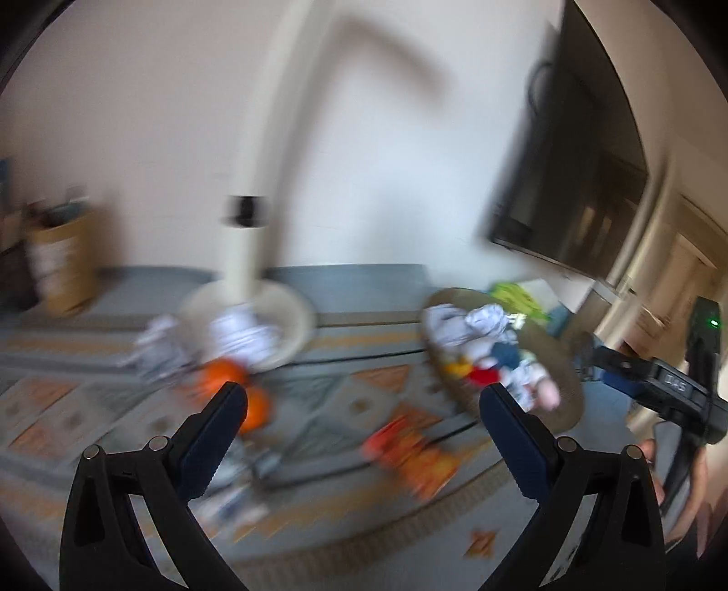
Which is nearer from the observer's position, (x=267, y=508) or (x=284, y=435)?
(x=267, y=508)

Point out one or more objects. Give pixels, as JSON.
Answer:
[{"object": "patterned rug", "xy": [68, 409]}]

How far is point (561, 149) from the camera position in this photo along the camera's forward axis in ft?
1.14

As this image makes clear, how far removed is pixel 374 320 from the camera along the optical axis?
412 mm

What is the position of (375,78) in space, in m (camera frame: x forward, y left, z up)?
(0.288, -0.020, 0.304)

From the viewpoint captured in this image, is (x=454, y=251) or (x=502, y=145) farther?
(x=454, y=251)

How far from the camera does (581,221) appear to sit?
49.8 centimetres

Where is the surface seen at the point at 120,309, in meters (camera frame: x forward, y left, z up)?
(0.258, 0.303, -0.006)

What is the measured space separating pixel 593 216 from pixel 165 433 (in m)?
0.90

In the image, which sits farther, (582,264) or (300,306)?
(582,264)

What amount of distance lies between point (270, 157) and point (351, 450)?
30.3cm

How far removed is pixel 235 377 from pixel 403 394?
0.609 feet

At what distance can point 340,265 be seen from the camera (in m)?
0.46

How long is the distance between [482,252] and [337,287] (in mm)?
343

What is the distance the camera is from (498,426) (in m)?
0.08

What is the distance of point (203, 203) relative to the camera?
0.31 meters

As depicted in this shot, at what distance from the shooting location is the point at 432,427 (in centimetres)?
28.1

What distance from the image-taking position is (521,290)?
58.4 centimetres
